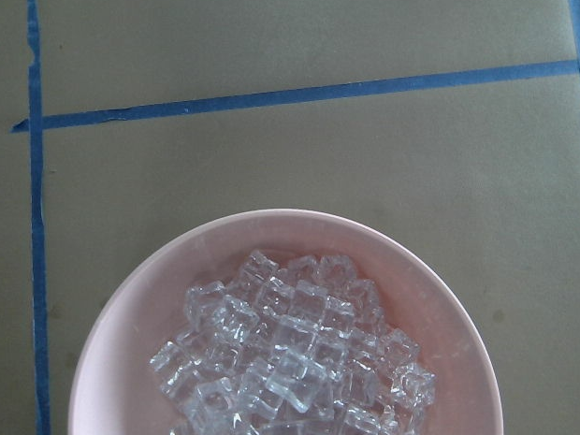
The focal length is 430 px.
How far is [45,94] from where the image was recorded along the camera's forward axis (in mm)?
326

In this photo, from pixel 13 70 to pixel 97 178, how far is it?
0.109m

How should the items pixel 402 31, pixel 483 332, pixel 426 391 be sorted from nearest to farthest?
pixel 426 391 → pixel 483 332 → pixel 402 31

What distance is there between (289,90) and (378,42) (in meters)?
0.075

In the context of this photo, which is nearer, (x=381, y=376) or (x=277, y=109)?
(x=381, y=376)

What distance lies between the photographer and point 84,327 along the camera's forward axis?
0.309 metres

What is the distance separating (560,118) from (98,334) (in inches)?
12.97

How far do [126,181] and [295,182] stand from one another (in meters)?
0.124

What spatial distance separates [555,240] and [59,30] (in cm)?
39.7

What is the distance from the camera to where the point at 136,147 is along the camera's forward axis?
319 mm

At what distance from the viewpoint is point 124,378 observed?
0.242 meters

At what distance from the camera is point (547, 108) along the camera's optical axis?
0.310m

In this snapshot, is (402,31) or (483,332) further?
(402,31)

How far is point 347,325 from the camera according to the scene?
0.259 metres

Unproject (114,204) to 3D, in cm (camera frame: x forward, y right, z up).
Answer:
(31.6, -12.8, 1.0)

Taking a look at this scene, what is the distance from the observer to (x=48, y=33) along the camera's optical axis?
0.330m

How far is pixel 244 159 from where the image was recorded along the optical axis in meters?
0.316

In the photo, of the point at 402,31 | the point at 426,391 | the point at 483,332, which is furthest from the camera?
the point at 402,31

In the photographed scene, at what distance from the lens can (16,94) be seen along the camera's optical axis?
32.7cm

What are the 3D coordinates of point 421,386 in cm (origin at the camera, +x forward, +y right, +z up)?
(25.2, 7.7, -9.9)

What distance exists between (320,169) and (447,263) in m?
0.111

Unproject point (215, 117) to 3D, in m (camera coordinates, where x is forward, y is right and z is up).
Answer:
(0.319, -0.055, 0.074)
